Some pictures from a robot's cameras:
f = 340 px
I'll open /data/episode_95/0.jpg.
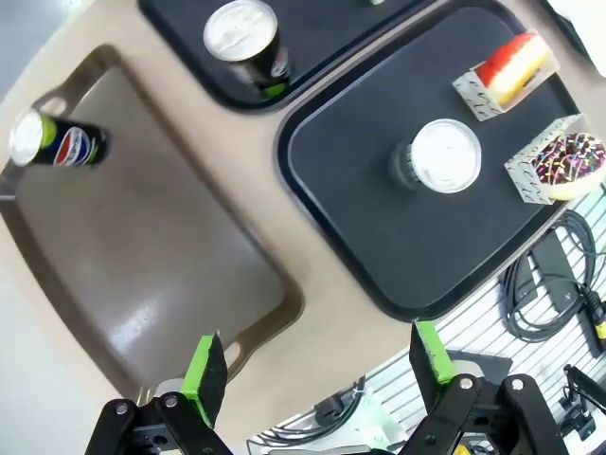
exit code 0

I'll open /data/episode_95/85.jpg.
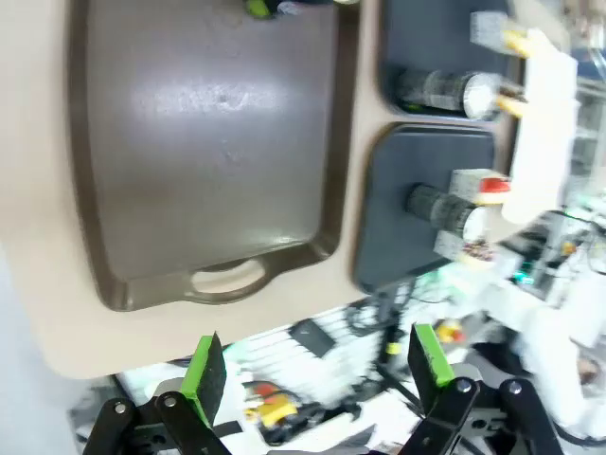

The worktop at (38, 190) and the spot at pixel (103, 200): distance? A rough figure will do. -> That's roughly 7cm.
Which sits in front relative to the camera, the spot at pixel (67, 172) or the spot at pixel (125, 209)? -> The spot at pixel (67, 172) is nearer the lens.
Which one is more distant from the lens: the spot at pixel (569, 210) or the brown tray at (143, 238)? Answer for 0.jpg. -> The spot at pixel (569, 210) lies farther out.
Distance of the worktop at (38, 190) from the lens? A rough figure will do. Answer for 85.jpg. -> Somewhere near 24cm.
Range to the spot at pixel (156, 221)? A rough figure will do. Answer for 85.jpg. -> I'd estimate 32cm.
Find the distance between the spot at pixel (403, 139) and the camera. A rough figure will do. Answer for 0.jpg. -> That's 33cm.
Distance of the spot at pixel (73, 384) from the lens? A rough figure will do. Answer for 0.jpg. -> Estimated at 40cm.
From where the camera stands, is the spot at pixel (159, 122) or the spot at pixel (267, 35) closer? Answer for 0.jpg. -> That's the spot at pixel (267, 35).
